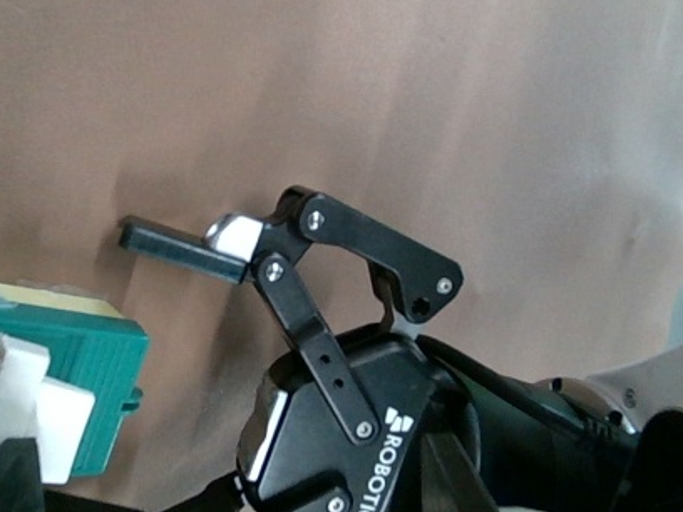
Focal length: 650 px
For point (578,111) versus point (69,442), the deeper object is point (578,111).
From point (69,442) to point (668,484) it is 145 mm.
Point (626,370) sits 231 mm from the camera.
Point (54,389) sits 151 mm from the camera.
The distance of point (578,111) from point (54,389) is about 335 mm.
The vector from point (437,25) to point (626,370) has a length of 155 mm.
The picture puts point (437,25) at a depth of 278 mm.
